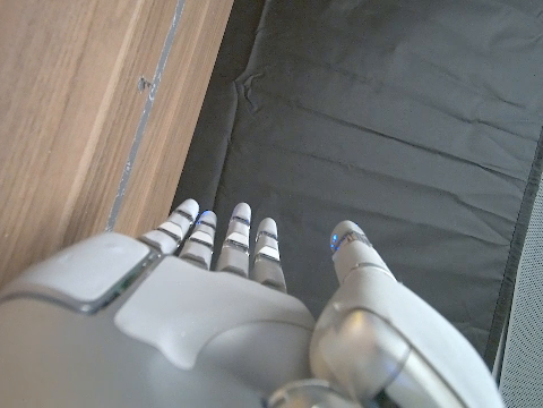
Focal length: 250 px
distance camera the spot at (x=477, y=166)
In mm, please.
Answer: about 655 millimetres
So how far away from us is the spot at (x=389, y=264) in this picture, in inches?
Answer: about 23.8 inches
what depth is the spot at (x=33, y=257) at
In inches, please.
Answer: about 6.3 inches
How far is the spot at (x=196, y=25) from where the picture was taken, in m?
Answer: about 0.366 metres
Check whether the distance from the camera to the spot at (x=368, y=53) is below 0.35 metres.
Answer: no
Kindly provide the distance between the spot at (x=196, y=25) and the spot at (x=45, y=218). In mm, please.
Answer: about 324 millimetres
